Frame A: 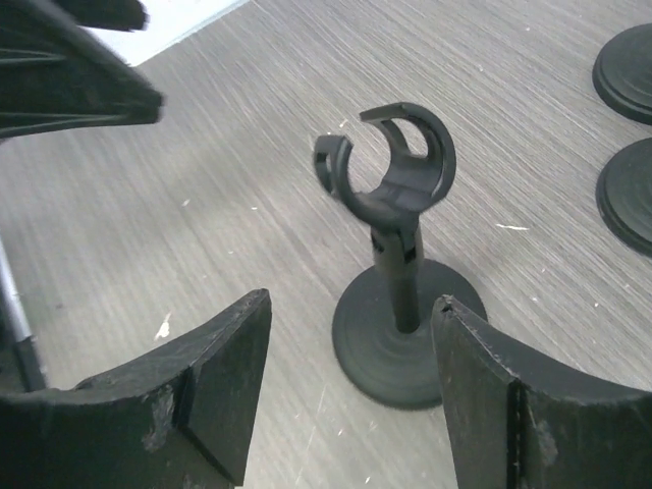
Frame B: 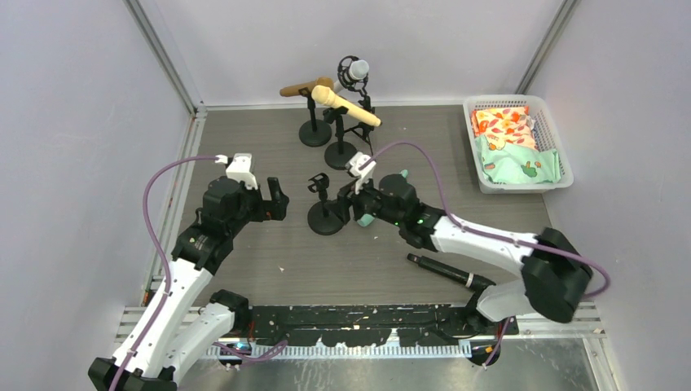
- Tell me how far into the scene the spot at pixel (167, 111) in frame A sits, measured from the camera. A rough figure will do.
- That's 484 millimeters.
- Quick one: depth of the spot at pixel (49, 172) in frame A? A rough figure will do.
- That's 478 millimeters.
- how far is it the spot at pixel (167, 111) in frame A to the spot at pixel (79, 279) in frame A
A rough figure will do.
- My estimate is 196 millimeters.
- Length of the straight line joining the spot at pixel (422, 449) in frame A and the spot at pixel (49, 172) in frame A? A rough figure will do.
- It comes to 453 millimeters.
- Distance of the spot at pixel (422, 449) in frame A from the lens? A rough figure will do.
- The spot at pixel (422, 449) in frame A sits about 284 millimeters away.
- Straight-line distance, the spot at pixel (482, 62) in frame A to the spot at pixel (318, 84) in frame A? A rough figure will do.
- About 165 millimeters apart.
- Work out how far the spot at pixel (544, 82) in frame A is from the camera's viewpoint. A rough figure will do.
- About 397 millimeters.
